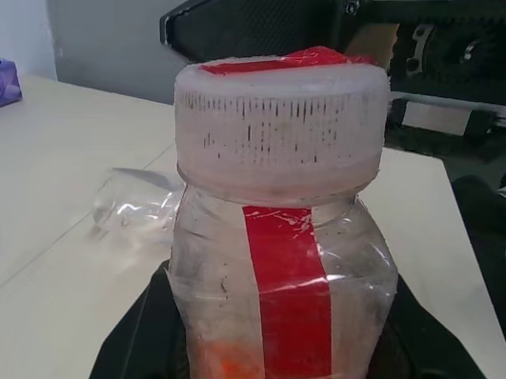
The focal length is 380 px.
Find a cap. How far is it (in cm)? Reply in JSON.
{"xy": [290, 133], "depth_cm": 5.6}
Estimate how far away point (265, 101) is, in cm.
5.5
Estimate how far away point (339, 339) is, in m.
0.061
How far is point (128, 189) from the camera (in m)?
0.306
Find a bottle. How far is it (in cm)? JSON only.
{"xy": [284, 273], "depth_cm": 5.9}
